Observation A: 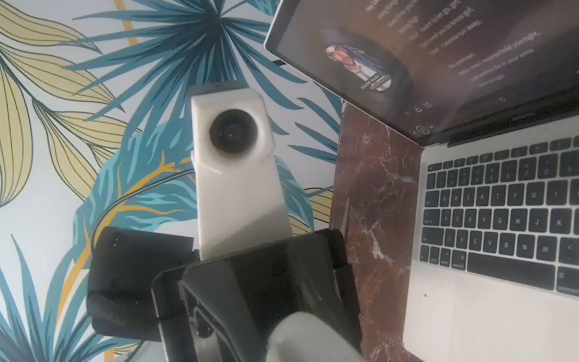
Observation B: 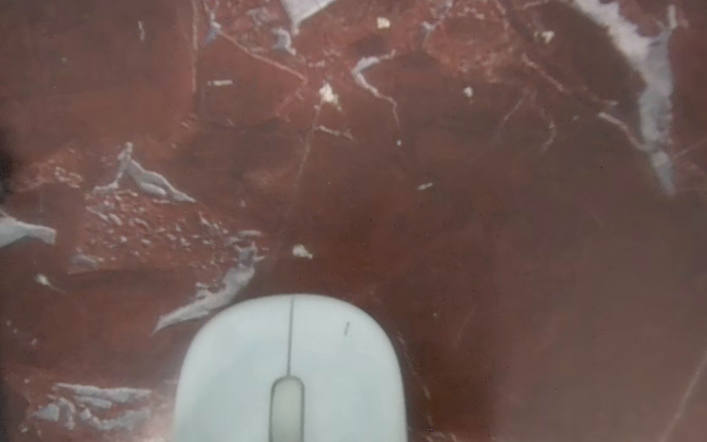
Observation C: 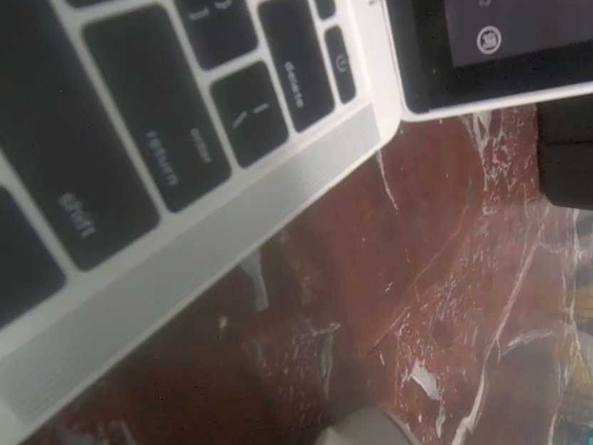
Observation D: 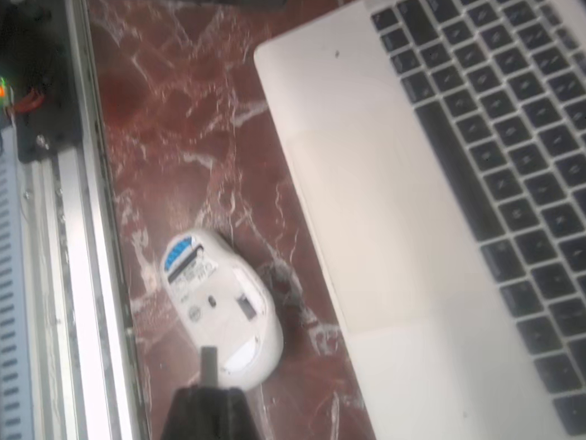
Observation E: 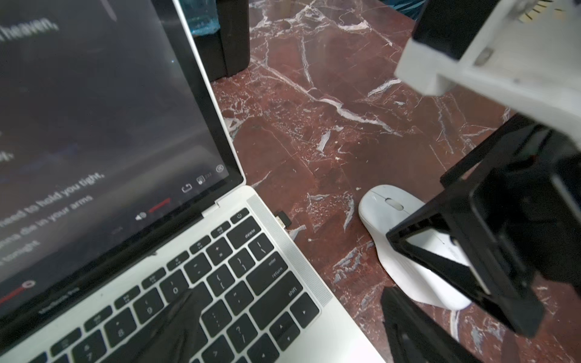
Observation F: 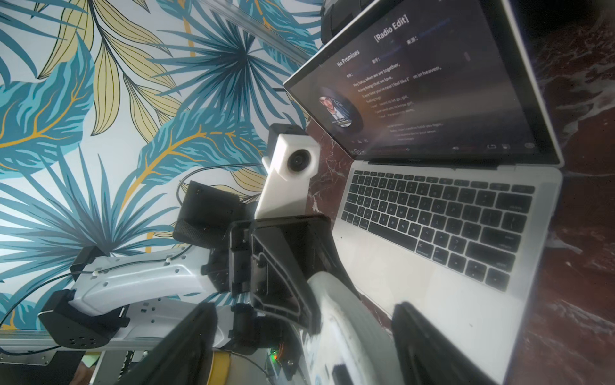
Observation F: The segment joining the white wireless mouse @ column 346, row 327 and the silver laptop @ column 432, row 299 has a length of 22 cm.
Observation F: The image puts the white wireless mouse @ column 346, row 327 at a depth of 10 cm.
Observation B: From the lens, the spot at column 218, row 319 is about 10 cm away.
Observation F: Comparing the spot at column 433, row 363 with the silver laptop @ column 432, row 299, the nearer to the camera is the spot at column 433, row 363.
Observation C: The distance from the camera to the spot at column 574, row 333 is 40 cm.
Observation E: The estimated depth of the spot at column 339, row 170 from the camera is 23 cm.
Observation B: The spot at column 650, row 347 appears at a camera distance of 12 cm.
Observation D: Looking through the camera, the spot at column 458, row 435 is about 25 cm away.
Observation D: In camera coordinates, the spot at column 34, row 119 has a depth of 33 cm.
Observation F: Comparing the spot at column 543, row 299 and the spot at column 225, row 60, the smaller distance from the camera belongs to the spot at column 543, row 299.
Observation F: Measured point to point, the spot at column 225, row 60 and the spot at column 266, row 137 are 26 cm apart.
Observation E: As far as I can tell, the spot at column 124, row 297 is 15 cm from the camera.
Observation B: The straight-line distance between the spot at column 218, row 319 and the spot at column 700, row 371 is 13 cm.
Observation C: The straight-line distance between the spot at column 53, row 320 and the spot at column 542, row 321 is 32 cm.
